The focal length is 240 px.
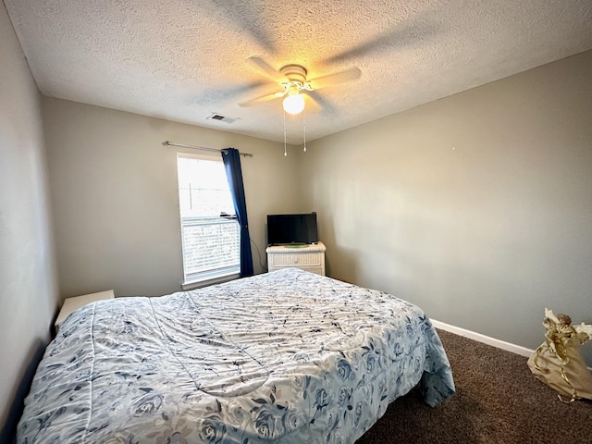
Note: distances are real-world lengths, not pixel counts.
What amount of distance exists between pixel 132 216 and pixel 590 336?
13.0 feet

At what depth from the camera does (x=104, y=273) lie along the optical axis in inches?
94.4

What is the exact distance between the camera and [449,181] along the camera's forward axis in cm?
243

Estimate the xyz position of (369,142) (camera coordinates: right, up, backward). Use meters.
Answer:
(0.95, 1.02, -3.07)

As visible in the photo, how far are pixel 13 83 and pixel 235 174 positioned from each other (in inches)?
80.9

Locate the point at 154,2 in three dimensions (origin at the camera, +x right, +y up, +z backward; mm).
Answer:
(-720, 1114, -1208)

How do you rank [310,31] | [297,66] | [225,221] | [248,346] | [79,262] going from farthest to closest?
[225,221], [79,262], [297,66], [310,31], [248,346]

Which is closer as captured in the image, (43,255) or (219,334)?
(219,334)

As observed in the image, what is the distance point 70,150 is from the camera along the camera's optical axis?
2.22 meters

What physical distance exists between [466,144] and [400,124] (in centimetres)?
75

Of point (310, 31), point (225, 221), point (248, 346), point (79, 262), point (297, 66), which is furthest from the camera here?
point (225, 221)

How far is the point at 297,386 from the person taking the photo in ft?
3.11

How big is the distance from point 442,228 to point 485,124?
1.02m

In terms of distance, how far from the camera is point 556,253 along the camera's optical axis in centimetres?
188

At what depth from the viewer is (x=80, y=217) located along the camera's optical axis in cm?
227

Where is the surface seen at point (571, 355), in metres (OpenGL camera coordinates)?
(1.94, -0.94, -1.68)

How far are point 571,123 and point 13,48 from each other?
3670 millimetres

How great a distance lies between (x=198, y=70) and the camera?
1.81 meters

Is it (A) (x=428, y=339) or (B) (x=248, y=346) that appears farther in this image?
(A) (x=428, y=339)

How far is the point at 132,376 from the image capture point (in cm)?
95

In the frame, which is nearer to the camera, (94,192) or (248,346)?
(248,346)

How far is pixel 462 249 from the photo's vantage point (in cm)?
239

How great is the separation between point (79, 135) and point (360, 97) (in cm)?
272
